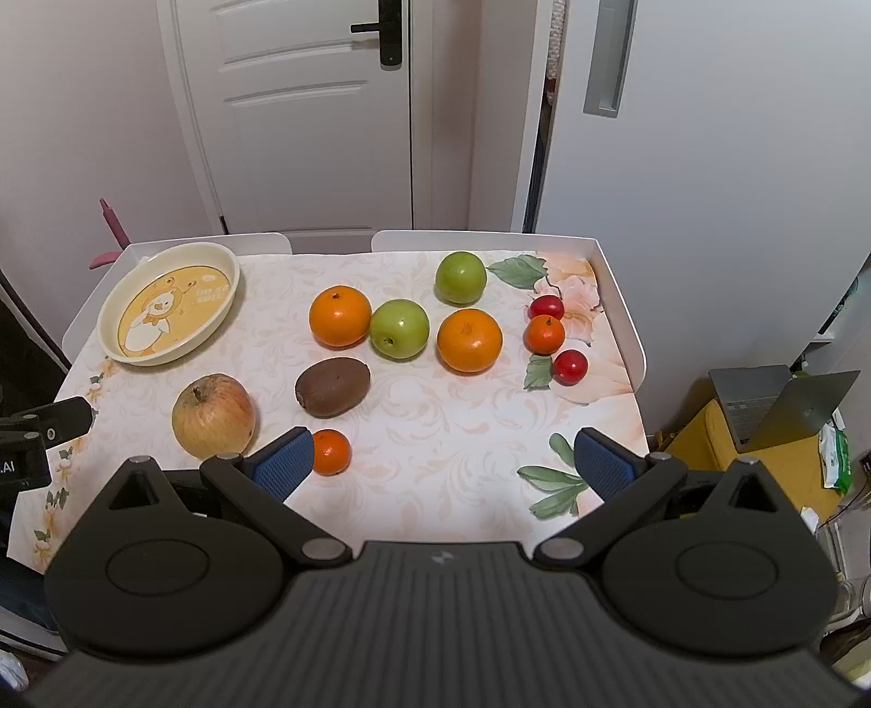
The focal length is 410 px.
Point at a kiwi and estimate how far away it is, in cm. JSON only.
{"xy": [331, 386], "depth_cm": 32.0}
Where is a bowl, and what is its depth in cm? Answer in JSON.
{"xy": [170, 303], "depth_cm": 41.8}
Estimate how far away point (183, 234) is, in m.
1.215
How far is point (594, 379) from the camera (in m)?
0.366
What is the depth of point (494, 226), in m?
0.712
